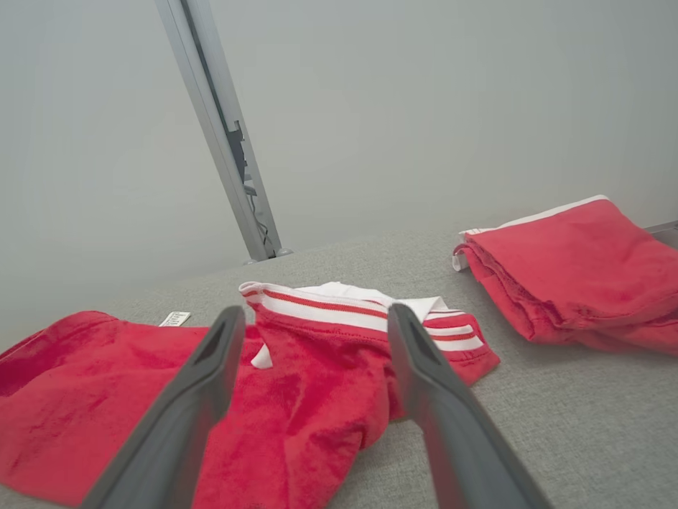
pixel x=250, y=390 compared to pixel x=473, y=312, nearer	Pixel x=250, y=390.
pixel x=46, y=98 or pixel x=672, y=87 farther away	Pixel x=672, y=87.
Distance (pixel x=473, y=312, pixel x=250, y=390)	16.9 cm.
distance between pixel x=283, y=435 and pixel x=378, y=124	59.1 cm.
